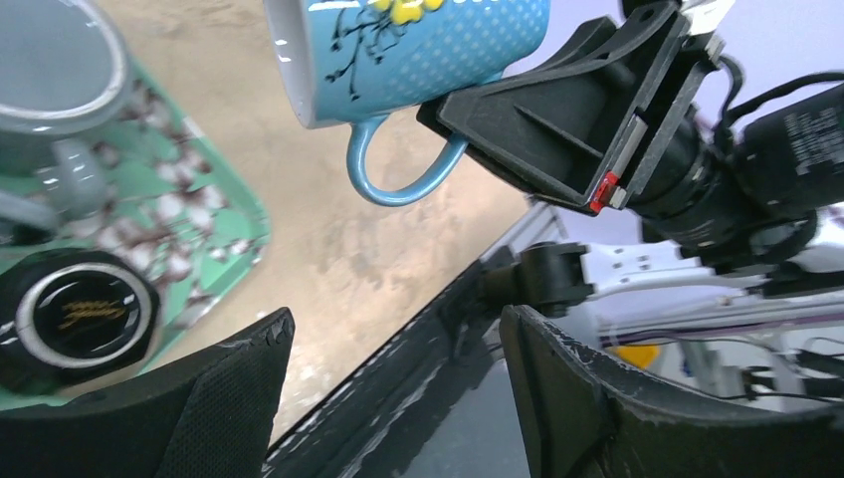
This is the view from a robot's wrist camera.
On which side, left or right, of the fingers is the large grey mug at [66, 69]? left
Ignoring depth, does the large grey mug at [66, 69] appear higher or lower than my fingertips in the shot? higher
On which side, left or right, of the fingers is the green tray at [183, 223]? left
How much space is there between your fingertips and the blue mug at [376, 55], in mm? approximately 87 millimetres
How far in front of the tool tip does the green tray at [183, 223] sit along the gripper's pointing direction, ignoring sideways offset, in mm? approximately 159 millimetres
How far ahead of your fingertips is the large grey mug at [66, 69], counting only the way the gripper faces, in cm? approximately 14.9 centimetres
